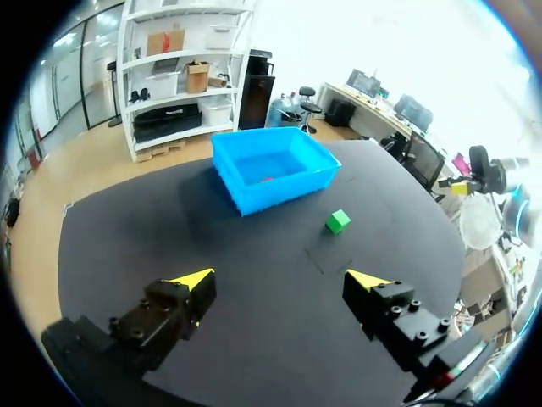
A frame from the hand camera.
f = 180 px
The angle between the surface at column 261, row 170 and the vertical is 86°.
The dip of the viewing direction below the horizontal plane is 47°.
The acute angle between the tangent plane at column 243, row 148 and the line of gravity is 5°.
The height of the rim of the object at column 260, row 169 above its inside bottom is 0.067 meters.
